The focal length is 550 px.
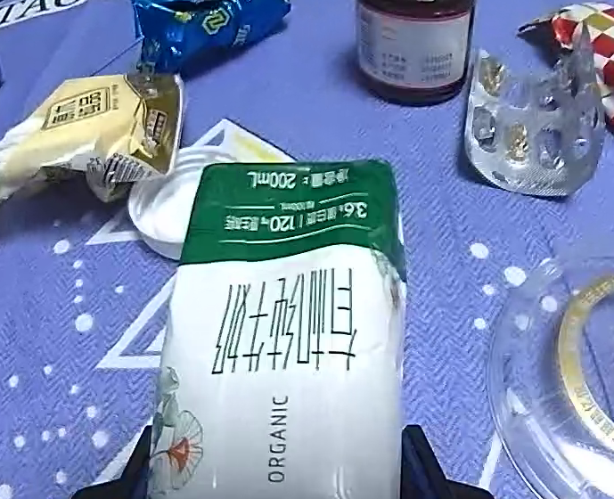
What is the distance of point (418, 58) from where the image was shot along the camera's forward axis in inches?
7.21

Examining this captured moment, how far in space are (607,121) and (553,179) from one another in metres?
0.052

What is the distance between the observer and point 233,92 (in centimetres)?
21.3

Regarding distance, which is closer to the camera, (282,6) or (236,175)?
(236,175)

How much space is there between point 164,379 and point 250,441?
2.2cm

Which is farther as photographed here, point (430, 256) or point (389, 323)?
point (430, 256)

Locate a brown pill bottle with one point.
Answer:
(417, 8)

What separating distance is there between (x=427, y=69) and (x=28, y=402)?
0.169m

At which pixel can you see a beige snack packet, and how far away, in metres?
(87, 133), 0.152 metres

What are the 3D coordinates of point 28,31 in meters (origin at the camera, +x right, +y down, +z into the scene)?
(-0.160, -0.132, 0.275)

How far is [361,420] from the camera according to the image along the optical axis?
9.0 centimetres

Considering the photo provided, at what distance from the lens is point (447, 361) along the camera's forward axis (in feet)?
0.453

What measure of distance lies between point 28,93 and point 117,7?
7.9cm

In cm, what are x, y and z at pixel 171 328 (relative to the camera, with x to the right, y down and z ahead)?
(-2.7, 1.5, 10.6)

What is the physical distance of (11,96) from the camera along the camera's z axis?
9.14 inches

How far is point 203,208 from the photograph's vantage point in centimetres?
12.3

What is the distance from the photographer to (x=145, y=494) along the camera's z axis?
88mm

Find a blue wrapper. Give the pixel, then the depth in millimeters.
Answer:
(208, 21), 204 millimeters

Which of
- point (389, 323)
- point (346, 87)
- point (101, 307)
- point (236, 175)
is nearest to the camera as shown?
point (389, 323)

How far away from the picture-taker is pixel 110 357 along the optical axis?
14.4 cm

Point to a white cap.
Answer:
[163,204]

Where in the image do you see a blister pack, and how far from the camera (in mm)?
(533, 133), 182 mm
